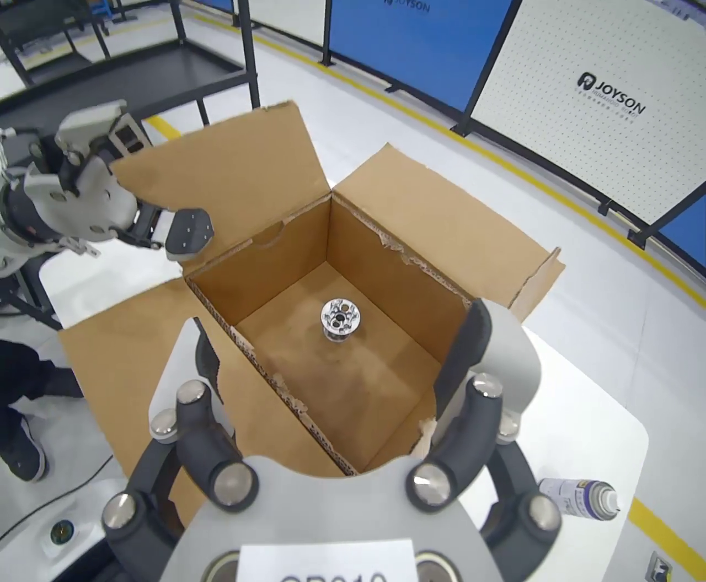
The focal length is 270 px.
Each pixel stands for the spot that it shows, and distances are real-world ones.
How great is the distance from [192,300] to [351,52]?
2976 millimetres

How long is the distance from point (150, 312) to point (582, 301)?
1.83m

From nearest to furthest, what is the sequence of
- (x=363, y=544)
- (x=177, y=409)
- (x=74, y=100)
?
(x=363, y=544) < (x=177, y=409) < (x=74, y=100)

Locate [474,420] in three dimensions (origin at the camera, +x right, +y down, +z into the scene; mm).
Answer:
(33, 33, 68)

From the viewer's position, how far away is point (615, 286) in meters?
1.46

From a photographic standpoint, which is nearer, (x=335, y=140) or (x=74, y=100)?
(x=74, y=100)

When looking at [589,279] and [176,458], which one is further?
[589,279]

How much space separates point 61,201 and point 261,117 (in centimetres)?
22.4

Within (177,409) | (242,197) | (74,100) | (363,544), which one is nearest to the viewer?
(363,544)

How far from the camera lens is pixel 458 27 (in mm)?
1643

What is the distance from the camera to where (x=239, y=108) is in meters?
1.92

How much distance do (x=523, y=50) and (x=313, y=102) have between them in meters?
1.48

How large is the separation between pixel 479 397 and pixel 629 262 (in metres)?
2.36

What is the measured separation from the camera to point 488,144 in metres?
2.03

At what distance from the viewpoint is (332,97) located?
213.5 cm

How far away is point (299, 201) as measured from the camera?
1.218ft

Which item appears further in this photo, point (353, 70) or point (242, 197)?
point (353, 70)

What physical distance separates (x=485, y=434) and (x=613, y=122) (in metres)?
2.38

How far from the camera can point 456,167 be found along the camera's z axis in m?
1.83

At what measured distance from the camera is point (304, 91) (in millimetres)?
2141

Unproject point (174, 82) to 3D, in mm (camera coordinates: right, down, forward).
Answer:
(-410, -510, 600)

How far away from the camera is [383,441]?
36.9 centimetres

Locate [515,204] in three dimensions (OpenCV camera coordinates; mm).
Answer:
(1135, -586, 1706)
